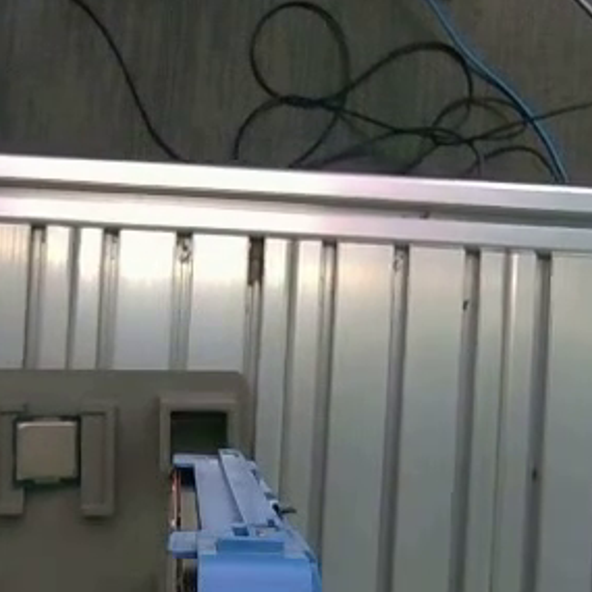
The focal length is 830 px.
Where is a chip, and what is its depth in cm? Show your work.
Pixel: (42, 451)
Endpoints: (46, 418), (46, 482)
Span in the image = 482 - 418 = 64 px
Actual span ≈ 3.4 cm
Depth = focal length · actual span / span in the image = 830 · 3.4 / 64 = 44.1 cm
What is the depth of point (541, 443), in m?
0.457
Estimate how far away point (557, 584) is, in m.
0.453
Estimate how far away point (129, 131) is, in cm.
130.6
